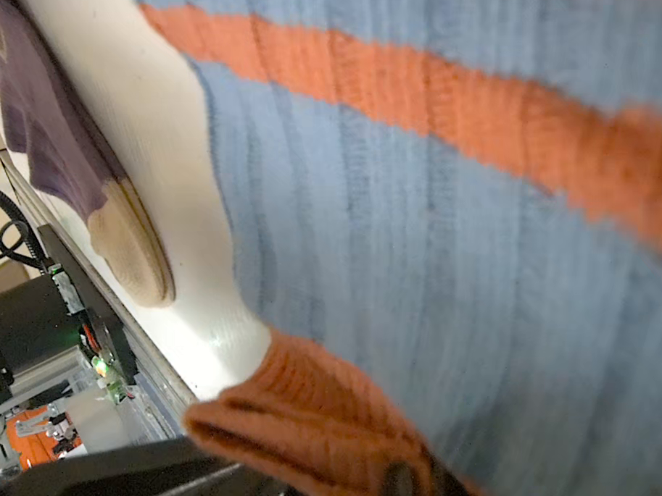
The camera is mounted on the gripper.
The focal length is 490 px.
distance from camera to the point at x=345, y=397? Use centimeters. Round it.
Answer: around 10 centimeters
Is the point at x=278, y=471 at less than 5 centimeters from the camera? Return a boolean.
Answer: false
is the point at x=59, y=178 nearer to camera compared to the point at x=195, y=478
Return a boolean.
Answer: false
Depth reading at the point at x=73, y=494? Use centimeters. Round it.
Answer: around 15 centimeters
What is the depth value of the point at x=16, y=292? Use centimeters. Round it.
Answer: around 45 centimeters
